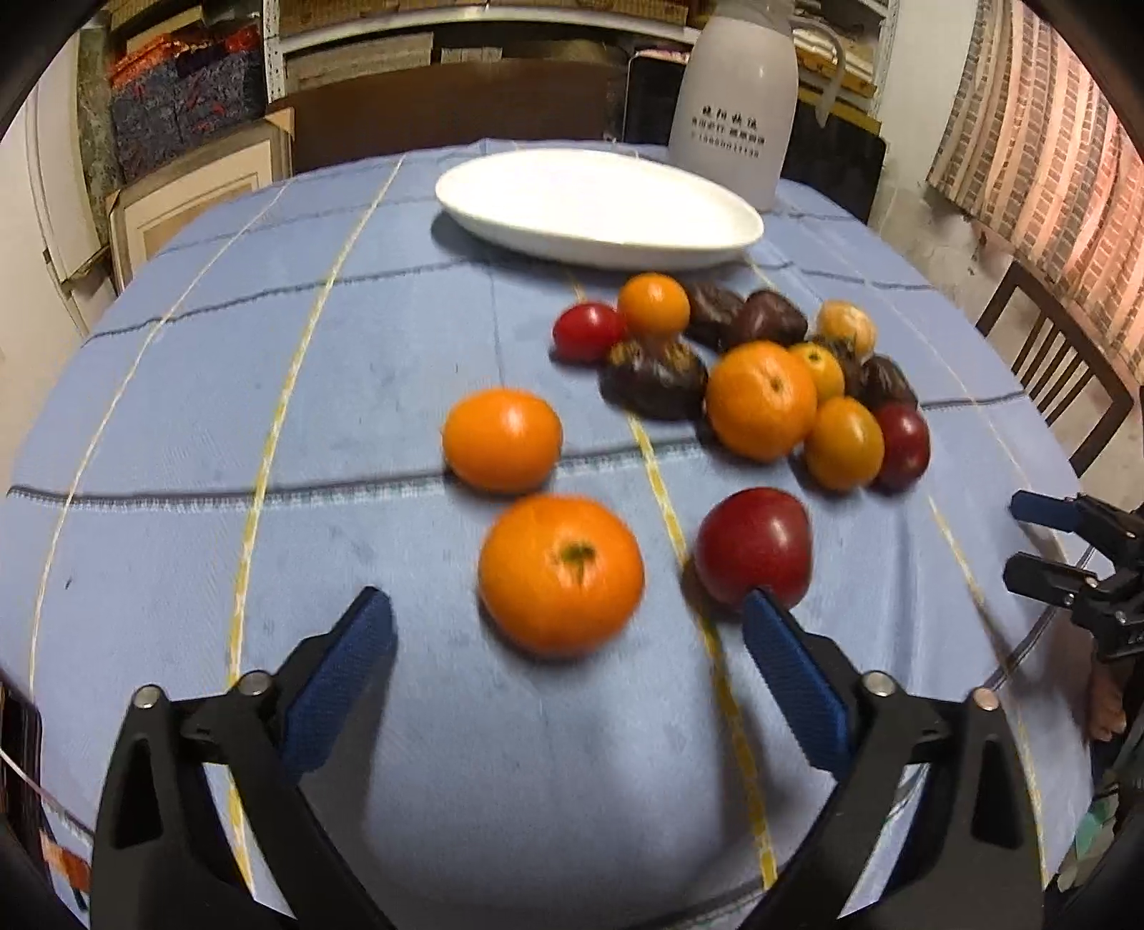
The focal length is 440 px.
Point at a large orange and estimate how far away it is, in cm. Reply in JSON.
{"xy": [562, 574], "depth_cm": 10.2}
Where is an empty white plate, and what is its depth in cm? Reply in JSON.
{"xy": [598, 208], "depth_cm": 33.0}
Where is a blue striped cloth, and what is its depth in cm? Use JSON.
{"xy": [215, 430], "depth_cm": 16.4}
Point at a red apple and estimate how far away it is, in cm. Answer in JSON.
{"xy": [755, 546], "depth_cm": 11.4}
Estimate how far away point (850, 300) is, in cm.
29.9
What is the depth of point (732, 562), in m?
0.12
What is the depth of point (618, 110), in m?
0.91
